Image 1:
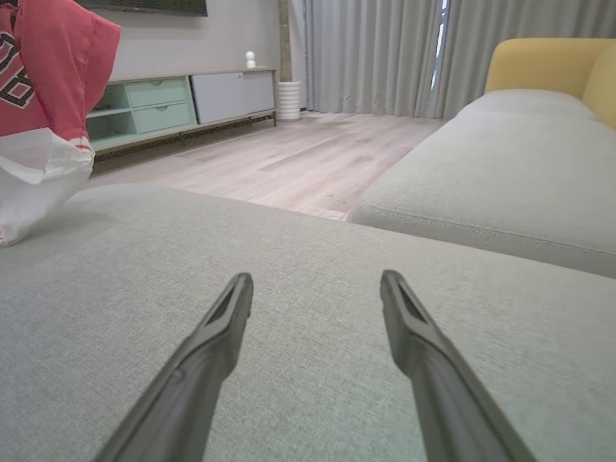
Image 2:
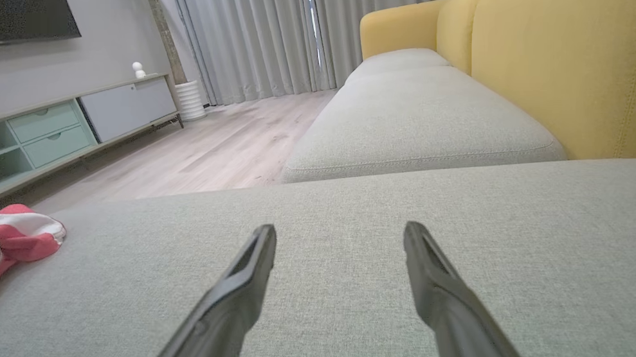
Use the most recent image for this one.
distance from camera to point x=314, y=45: 3.6 m
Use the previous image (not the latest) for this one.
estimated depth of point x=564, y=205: 0.4 m
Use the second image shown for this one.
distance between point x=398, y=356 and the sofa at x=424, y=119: 0.6 m
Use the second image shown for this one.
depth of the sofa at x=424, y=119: 0.7 m
